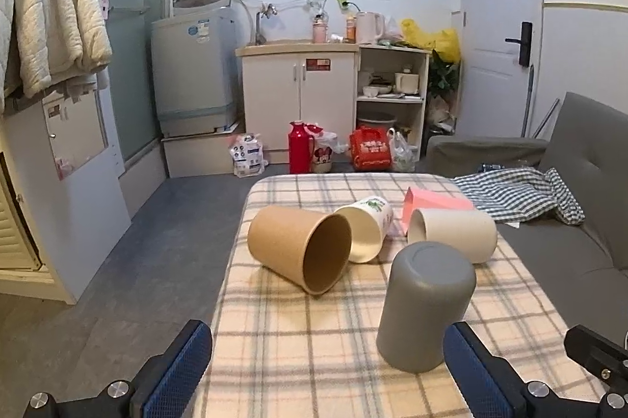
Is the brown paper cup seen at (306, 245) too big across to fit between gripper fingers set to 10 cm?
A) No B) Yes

A) No

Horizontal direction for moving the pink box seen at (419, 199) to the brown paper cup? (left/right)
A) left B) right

A) left

